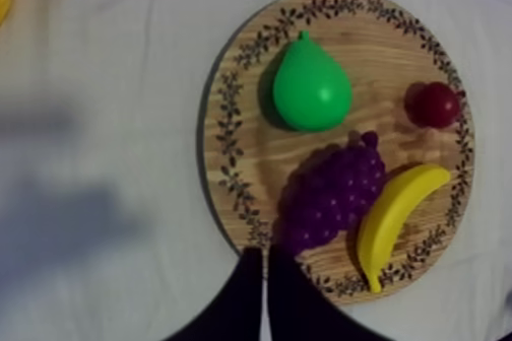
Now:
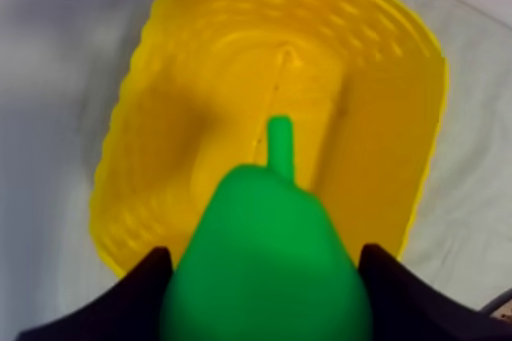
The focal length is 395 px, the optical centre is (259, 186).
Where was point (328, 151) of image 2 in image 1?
out of view
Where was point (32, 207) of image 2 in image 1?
out of view
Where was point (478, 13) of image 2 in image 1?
out of view
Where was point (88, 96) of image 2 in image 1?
out of view
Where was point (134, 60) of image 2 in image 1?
out of view
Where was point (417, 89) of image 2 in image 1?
out of view
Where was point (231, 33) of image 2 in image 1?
out of view
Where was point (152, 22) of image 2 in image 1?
out of view
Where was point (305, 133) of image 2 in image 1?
out of view
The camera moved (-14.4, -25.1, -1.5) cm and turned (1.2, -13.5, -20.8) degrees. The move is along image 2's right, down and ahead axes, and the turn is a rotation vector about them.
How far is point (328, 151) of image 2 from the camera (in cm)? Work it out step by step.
Match in image 1: out of view, so can't triangulate
Depth by eye ≈ 32.8 cm
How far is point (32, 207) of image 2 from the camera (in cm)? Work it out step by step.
Match in image 1: out of view, so can't triangulate
Depth by eye ≈ 31.3 cm
